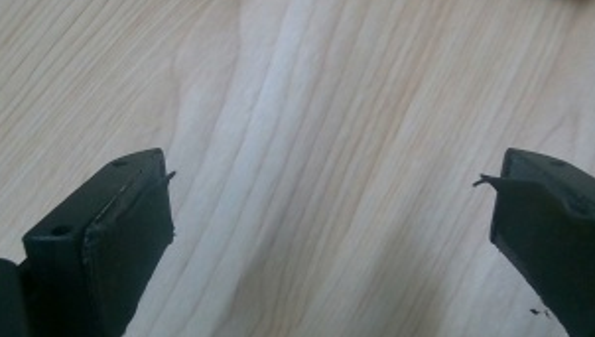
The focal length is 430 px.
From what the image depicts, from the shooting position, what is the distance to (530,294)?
12.3cm

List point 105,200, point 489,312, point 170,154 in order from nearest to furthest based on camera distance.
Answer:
point 105,200, point 489,312, point 170,154

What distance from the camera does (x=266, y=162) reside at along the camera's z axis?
14.2 centimetres

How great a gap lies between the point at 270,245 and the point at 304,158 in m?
0.03

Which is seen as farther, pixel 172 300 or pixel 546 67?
pixel 546 67

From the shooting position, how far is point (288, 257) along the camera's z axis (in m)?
0.13

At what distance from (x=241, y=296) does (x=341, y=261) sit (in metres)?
0.03

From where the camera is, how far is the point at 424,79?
5.91 inches

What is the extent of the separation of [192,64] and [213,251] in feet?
0.23

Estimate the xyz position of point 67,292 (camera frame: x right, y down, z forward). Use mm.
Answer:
(-37, 20, 67)

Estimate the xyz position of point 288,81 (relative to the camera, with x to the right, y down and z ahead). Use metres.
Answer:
(-0.003, -0.031, 0.153)

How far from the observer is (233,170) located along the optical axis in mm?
142

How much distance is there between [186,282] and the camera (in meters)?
0.13

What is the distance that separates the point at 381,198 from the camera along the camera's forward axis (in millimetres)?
136

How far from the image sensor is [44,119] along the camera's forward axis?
0.15 metres

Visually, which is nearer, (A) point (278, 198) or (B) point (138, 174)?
(B) point (138, 174)

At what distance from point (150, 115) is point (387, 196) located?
0.09 meters

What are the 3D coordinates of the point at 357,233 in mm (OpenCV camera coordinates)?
(19, 20, 132)

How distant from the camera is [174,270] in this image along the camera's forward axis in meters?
0.13

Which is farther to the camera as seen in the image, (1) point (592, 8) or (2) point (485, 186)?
(1) point (592, 8)

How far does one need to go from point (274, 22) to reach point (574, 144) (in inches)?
4.44

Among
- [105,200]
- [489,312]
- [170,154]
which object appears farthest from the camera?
[170,154]

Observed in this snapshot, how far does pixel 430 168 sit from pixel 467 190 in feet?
0.04
